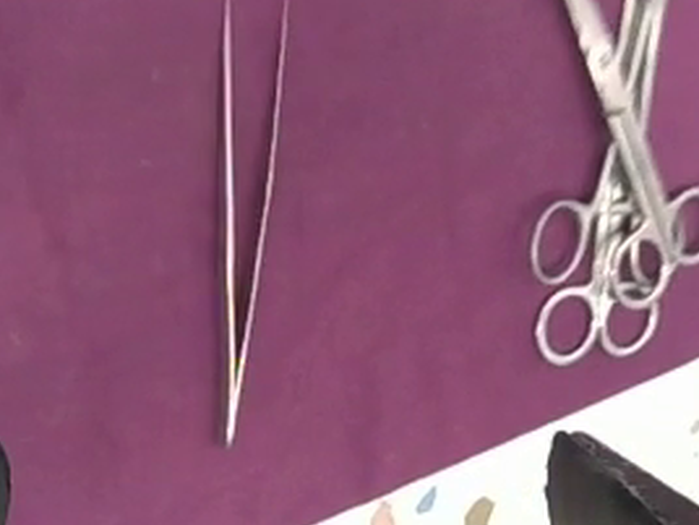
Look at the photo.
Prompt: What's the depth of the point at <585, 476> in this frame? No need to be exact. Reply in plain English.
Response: That's 128 millimeters.

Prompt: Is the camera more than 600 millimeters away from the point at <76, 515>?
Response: no

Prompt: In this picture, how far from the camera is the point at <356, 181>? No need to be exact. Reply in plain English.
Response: I'd estimate 312 millimeters.

